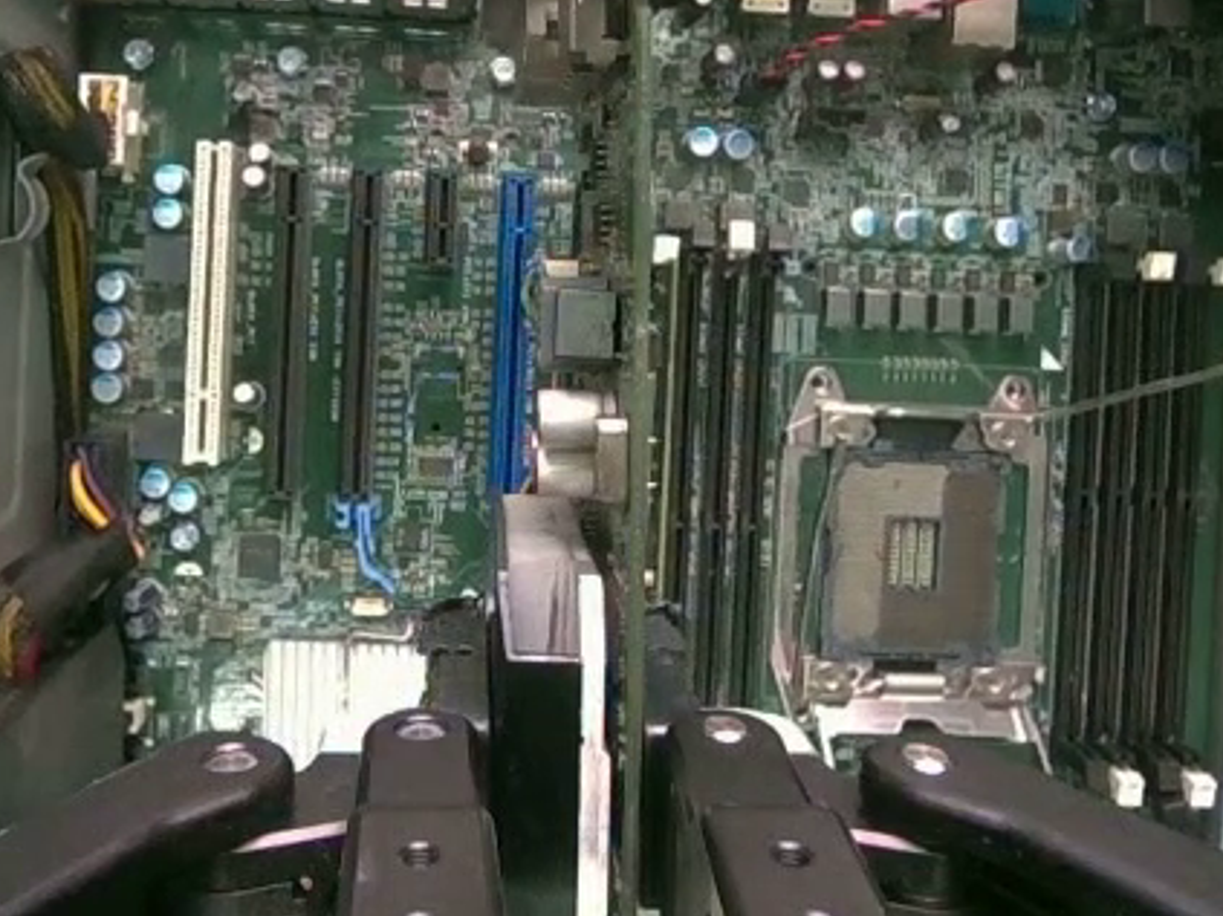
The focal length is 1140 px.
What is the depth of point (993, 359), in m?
0.320
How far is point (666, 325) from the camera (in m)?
0.314
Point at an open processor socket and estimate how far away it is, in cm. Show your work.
Pixel: (915, 544)
Opposite edges: (777, 563), (1043, 570)
Size in the image = sqrt((1043 - 777)**2 + (570 - 563)**2) = 266 px
Real size ~ 7.7 cm
Depth = focal length * real size / size in the image = 1140 * 7.7 / 266 = 33.0 cm
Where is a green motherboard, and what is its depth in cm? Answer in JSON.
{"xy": [429, 443], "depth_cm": 31.5}
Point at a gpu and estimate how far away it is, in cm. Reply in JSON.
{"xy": [559, 674], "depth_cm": 11.8}
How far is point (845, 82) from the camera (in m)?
0.316
